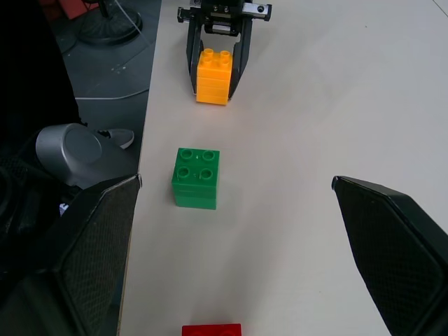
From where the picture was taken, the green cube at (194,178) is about 18.5cm away.
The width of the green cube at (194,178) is 3.0cm.
